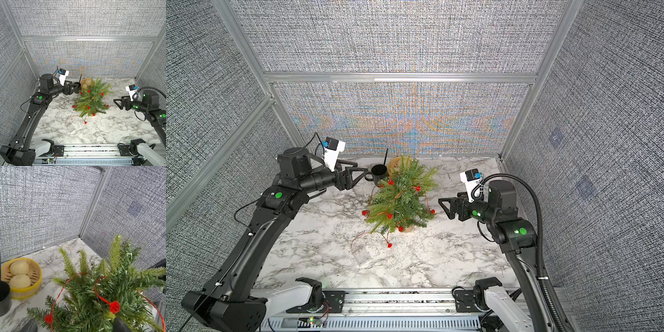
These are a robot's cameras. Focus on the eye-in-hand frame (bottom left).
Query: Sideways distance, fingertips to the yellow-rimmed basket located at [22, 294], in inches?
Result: 7.7 inches left.
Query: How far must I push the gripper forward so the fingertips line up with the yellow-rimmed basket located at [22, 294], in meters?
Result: Looks like 0.267 meters.
